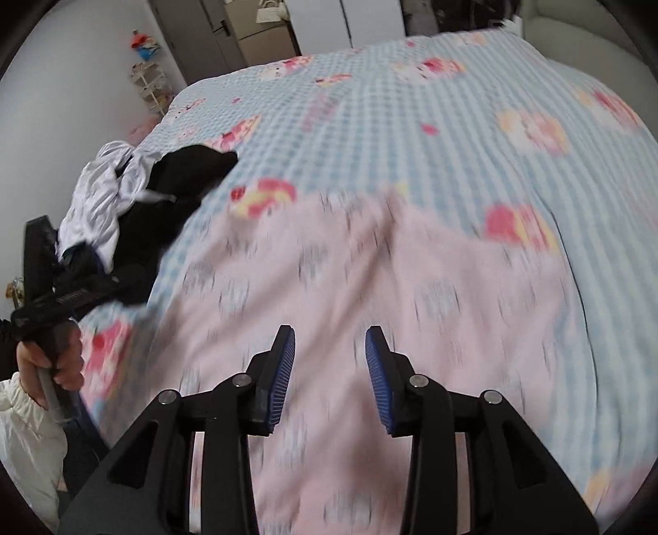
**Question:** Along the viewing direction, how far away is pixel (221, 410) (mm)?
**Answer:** 64

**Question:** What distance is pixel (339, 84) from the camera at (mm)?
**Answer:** 496

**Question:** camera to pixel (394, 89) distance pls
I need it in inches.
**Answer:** 16.4

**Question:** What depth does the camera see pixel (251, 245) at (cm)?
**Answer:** 28.2

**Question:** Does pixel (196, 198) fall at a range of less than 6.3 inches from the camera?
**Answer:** nope

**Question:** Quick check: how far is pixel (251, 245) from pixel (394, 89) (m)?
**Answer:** 0.448

